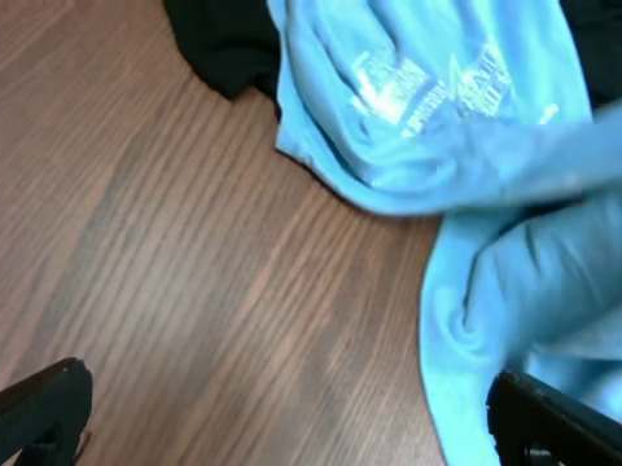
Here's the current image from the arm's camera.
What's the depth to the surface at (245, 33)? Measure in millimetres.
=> 300 millimetres
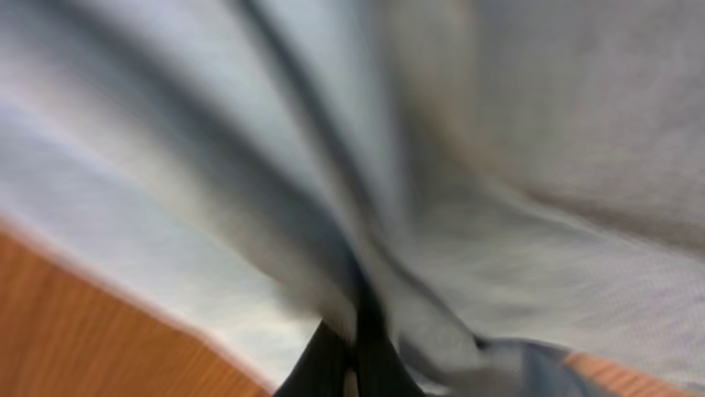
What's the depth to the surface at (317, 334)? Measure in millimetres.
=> 75 millimetres
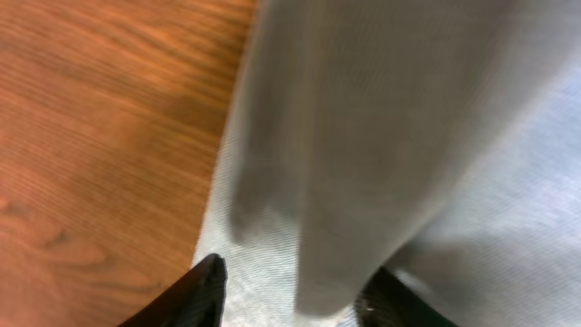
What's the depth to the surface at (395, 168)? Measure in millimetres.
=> 82 millimetres
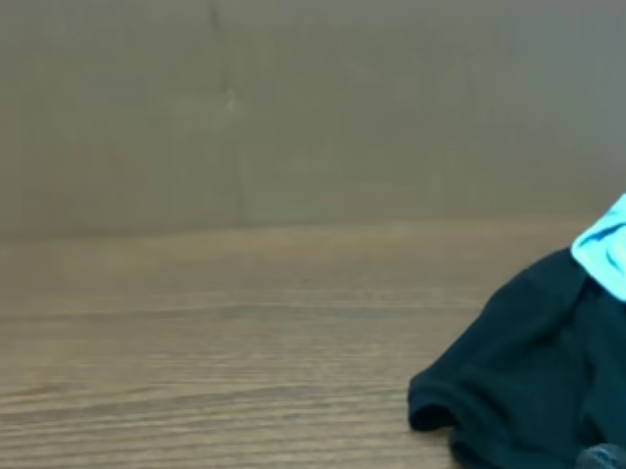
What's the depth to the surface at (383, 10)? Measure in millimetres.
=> 548 millimetres
